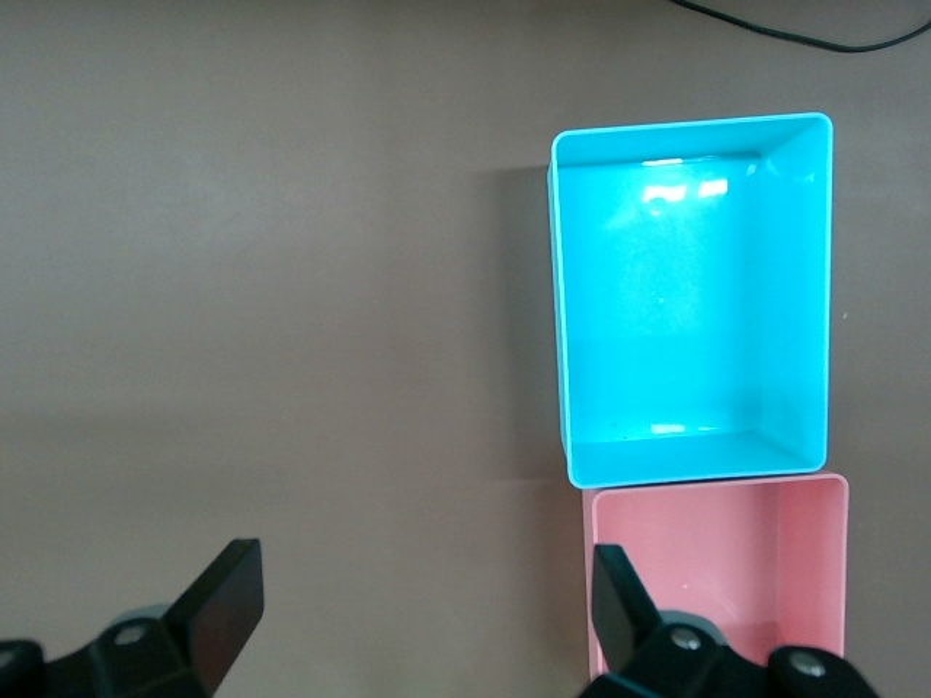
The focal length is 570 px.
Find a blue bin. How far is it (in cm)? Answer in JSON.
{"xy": [690, 229], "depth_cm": 58.5}
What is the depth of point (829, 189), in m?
0.48
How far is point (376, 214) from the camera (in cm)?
58.7
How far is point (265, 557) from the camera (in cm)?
63.6
